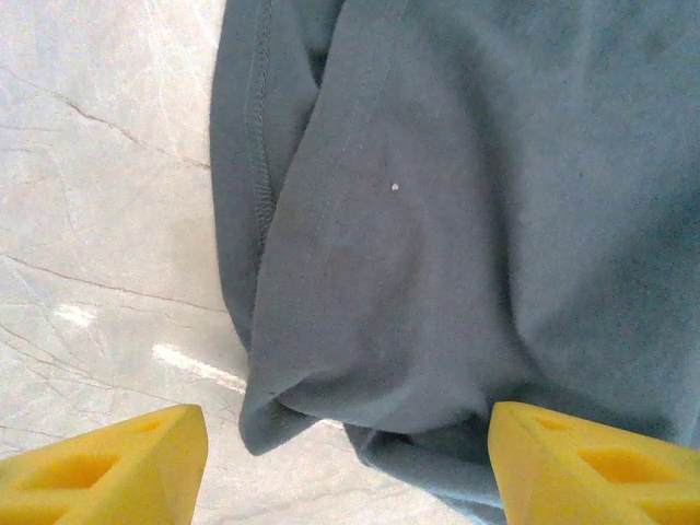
i need the depth for the spot at (574,322)
Tell me briefly.
Around 16 centimetres.

Give me the direct distance from the spot at (350,142) to the spot at (189,353). Tell me briefly.
About 10 centimetres.

What's the length of the vector from the spot at (469,179) to the spot at (574,322)? Tell me briefly.
Approximately 7 centimetres.

If I'm looking through this camera, how far away is the spot at (221,394)? Tell me briefly.
16 centimetres or so.

How much distance separates the camera from the spot at (436,366)? Tell me briefly.
Looks like 16 centimetres.

Find the depth of the spot at (189,353). Answer in a sentence.
I'd say 16 centimetres.

Estimate the camera's range to the spot at (505,186). Answer in a sentence.
I'd say 16 centimetres.

distance camera the spot at (350,142)
Answer in a sentence.
I'd estimate 15 centimetres.

